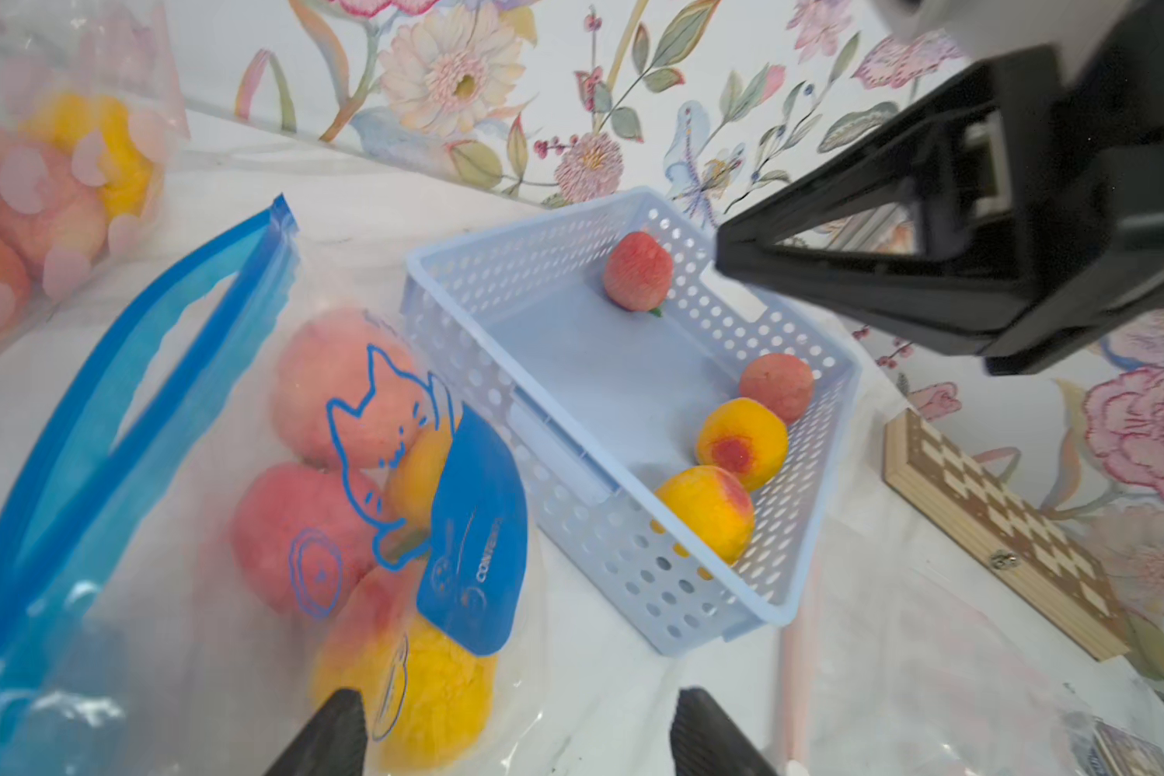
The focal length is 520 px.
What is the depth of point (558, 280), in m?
0.46
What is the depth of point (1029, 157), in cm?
12.5
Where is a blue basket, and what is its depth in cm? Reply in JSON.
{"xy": [597, 386], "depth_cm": 41.0}
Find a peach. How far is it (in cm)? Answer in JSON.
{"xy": [742, 435], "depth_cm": 36.8}
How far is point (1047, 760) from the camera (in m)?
0.37
